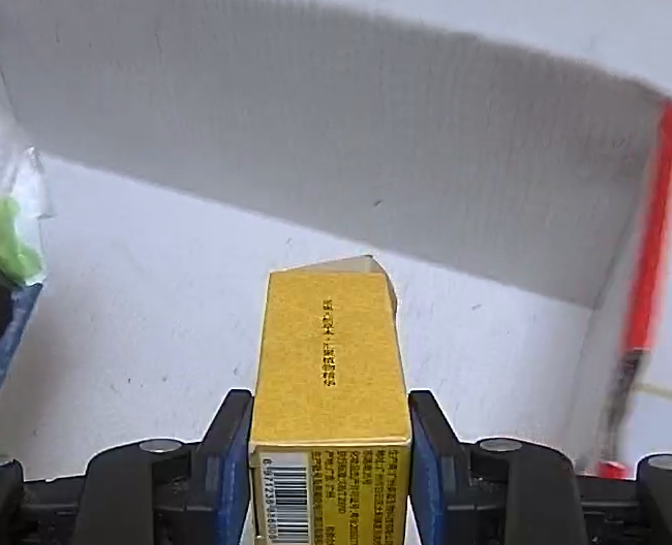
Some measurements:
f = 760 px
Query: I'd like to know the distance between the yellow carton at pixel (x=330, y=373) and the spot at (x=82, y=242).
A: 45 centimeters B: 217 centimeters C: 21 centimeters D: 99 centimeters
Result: C
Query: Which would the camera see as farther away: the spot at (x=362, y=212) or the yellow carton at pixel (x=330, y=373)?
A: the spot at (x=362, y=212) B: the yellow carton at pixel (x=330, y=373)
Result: A
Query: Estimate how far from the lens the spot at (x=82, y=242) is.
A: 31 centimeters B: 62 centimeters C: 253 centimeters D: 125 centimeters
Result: A
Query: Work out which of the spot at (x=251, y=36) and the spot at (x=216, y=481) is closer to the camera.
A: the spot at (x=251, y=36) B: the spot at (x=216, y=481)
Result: B
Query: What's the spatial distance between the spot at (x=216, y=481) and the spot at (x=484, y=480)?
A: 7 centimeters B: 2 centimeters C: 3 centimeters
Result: C
